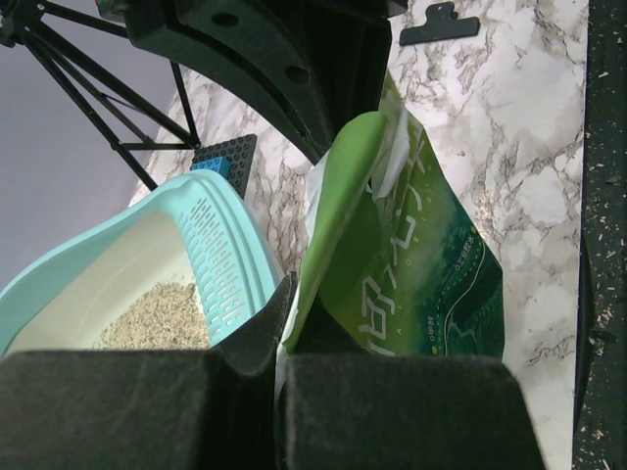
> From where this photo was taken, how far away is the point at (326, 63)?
approx. 5.8 inches
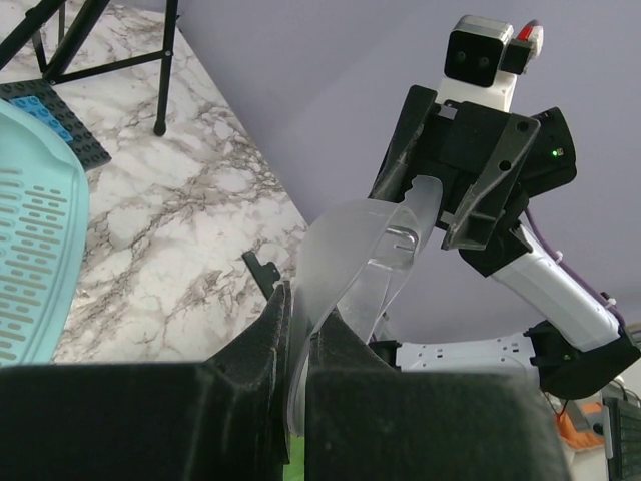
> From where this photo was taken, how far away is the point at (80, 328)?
approx. 16.6 inches
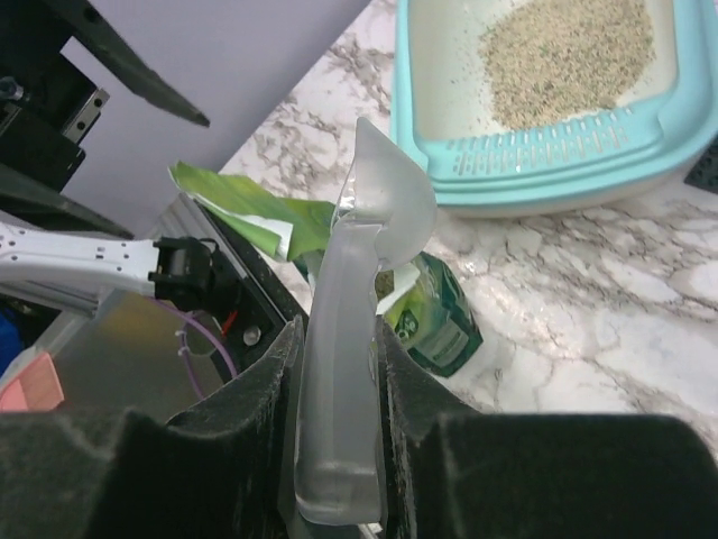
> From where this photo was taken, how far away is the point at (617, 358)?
approx. 17.0 inches
